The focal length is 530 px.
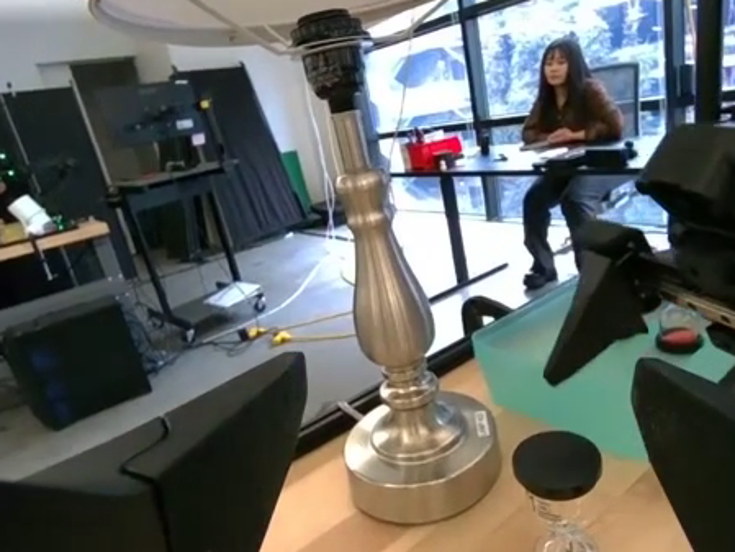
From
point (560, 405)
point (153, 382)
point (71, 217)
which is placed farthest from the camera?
point (71, 217)

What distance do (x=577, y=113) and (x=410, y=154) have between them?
87.6cm

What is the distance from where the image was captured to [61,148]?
12.671 feet

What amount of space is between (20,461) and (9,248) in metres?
0.961

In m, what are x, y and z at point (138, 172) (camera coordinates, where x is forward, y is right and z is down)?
(3.386, -1.391, -0.630)

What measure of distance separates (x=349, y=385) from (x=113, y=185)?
200.5 centimetres

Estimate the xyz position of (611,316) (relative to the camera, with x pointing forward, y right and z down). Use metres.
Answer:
(0.289, 0.139, 0.023)

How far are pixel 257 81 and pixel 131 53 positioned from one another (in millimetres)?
1054

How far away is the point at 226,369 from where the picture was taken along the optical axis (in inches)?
112.05

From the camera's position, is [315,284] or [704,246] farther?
[315,284]

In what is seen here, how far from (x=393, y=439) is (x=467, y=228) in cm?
392.0

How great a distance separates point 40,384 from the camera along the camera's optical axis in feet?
8.391

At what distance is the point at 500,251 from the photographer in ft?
11.763

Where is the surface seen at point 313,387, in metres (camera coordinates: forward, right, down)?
(2.471, -0.243, 0.514)

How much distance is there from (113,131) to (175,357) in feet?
4.306

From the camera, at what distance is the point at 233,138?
4.867m

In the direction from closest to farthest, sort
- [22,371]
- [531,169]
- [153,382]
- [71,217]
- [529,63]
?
[531,169] → [22,371] → [153,382] → [71,217] → [529,63]

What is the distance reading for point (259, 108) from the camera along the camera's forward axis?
16.373 feet

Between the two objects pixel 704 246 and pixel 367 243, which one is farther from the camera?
pixel 367 243

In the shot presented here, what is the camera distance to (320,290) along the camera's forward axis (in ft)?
12.474

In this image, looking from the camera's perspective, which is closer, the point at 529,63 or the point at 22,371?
the point at 22,371

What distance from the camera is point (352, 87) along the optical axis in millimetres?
345

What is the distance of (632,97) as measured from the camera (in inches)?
106.48
